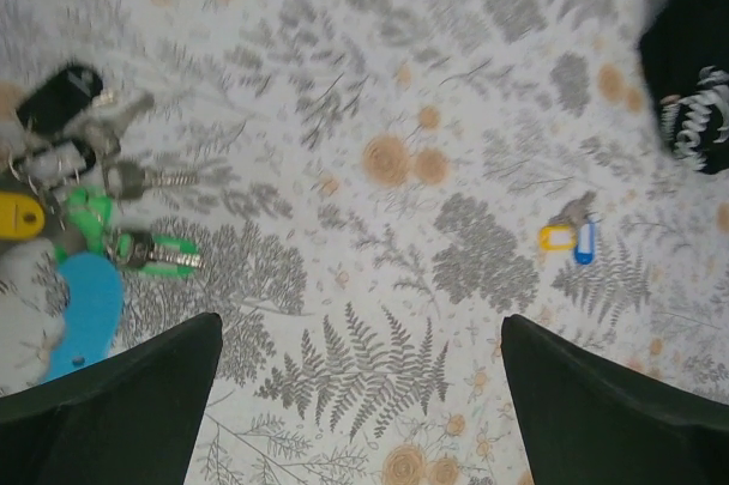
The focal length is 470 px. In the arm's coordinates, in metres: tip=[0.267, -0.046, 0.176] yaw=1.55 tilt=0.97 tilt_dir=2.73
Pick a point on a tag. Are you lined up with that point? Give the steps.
Tag: pixel (64, 96)
Spot straight below the gripper: (235, 290)
Error right in the image ≈ -0.093 m
Error up in the image ≈ 0.109 m
Image right, in the arm's axes = (cos(yaw), sin(yaw)) = (cos(1.55), sin(1.55)) = (0.021, 1.000)
Image up, in the arm's axes = (-sin(yaw), cos(yaw)) = (-1.000, 0.021)
Move = error right · image right + error up · image up = -0.093 · (0.021, 1.000) + 0.109 · (-1.000, 0.021) = (-0.111, -0.091) m
Goal = tip + move = (0.267, -0.046) + (-0.111, -0.091) = (0.156, -0.137) m
Length of the move = √((-0.111)² + (-0.091)²) = 0.144 m
Lined up (within 0.02 m)? 0.144 ≥ 0.02, so no
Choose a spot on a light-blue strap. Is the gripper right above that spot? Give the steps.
Light-blue strap: pixel (96, 292)
Spot straight below the gripper: (235, 290)
Error right in the image ≈ -0.078 m
Error up in the image ≈ 0.001 m
Image right, in the arm's axes = (cos(yaw), sin(yaw)) = (cos(1.55), sin(1.55)) = (0.021, 1.000)
Image up, in the arm's axes = (-sin(yaw), cos(yaw)) = (-1.000, 0.021)
Move = error right · image right + error up · image up = -0.078 · (0.021, 1.000) + 0.001 · (-1.000, 0.021) = (-0.003, -0.078) m
Goal = tip + move = (0.267, -0.046) + (-0.003, -0.078) = (0.264, -0.124) m
Length of the move = √((-0.003)² + (-0.078)²) = 0.078 m
Lined up (within 0.02 m)? 0.078 ≥ 0.02, so no
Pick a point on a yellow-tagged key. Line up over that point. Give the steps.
Yellow-tagged key: pixel (13, 216)
Spot straight below the gripper: (235, 290)
Error right in the image ≈ -0.115 m
Error up in the image ≈ 0.043 m
Image right, in the arm's axes = (cos(yaw), sin(yaw)) = (cos(1.55), sin(1.55)) = (0.021, 1.000)
Image up, in the arm's axes = (-sin(yaw), cos(yaw)) = (-1.000, 0.021)
Move = error right · image right + error up · image up = -0.115 · (0.021, 1.000) + 0.043 · (-1.000, 0.021) = (-0.045, -0.114) m
Goal = tip + move = (0.267, -0.046) + (-0.045, -0.114) = (0.222, -0.160) m
Length of the move = √((-0.045)² + (-0.114)²) = 0.123 m
Lined up to begin with (within 0.02 m)? 0.123 ≥ 0.02, so no
